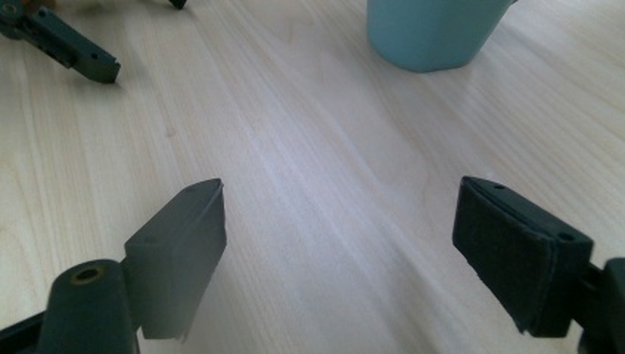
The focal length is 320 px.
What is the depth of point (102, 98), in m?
0.183
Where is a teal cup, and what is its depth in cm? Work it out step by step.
Pixel: (428, 34)
Opposite edges: (369, 36), (488, 36)
Size in pixels = 488 - 369 = 119 px
True size ≈ 6.6 cm
Distance = focal length · true size / size in pixels = 320 · 6.6 / 119 = 17.7 cm
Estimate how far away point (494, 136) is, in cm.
16.5
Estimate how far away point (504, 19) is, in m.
0.215
